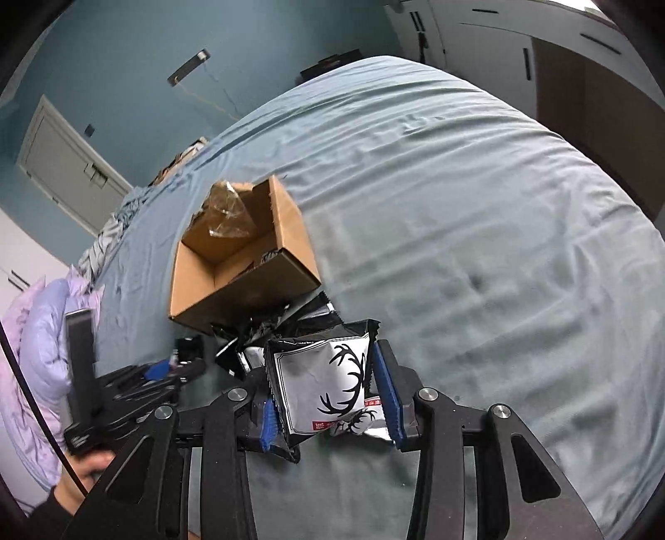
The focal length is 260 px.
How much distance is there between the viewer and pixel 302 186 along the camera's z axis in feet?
1.271

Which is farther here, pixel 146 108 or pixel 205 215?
pixel 146 108

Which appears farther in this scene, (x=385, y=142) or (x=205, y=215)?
(x=385, y=142)

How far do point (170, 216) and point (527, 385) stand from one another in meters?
0.847

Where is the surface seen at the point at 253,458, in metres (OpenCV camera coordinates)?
(-0.086, 0.194, 0.221)

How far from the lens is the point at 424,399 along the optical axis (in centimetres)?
7.3

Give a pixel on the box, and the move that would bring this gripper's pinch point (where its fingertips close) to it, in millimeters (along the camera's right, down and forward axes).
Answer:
[245,291], offset (-92, -26, 130)

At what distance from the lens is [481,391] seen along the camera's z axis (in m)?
0.165

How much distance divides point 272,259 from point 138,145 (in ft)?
7.122

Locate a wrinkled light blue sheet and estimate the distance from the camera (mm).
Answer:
(478, 216), 234 mm

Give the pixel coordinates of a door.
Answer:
(67, 166)

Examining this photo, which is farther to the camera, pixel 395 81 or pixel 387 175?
pixel 395 81

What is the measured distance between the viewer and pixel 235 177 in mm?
530

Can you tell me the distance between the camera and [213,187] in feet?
1.012

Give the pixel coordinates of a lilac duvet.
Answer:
[38,353]

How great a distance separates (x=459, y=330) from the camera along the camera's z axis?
0.197 metres

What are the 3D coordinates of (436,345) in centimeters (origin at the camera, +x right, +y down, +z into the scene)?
(9.0, 5.5, 20.1)

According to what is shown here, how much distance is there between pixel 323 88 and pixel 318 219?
60.9 centimetres

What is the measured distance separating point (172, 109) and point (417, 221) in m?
2.018

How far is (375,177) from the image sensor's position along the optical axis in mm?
327

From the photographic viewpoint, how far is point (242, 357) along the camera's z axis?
0.834ft
